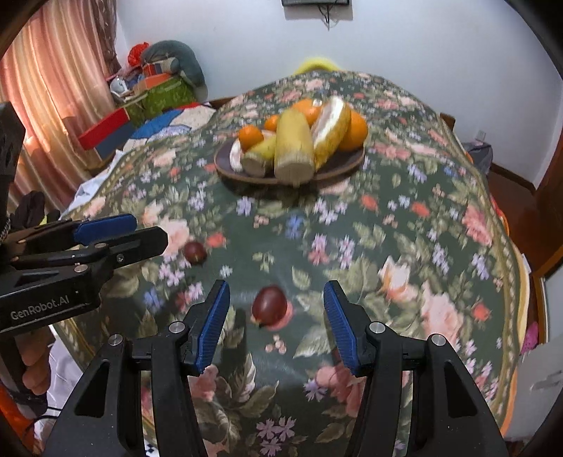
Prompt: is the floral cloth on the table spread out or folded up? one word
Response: spread

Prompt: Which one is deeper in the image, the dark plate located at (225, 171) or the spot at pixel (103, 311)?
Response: the dark plate located at (225, 171)

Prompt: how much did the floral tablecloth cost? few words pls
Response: can't tell from the photo

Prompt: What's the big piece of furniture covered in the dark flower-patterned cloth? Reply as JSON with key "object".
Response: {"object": "table"}

